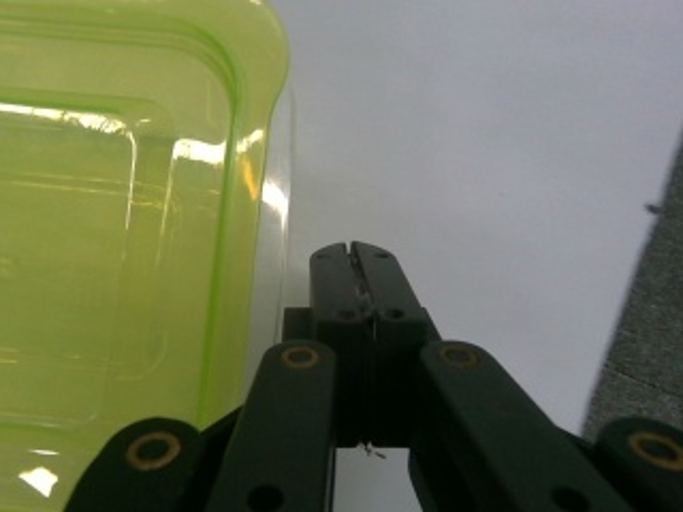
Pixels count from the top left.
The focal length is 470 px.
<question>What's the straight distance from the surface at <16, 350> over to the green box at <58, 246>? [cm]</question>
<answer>My estimate is 3 cm.</answer>
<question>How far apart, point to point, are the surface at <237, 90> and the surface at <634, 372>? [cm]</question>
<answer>Straight line: 93 cm.</answer>
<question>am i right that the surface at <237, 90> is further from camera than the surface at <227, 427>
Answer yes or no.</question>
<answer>yes</answer>
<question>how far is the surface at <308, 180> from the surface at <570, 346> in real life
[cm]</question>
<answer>I'd say 9 cm.</answer>
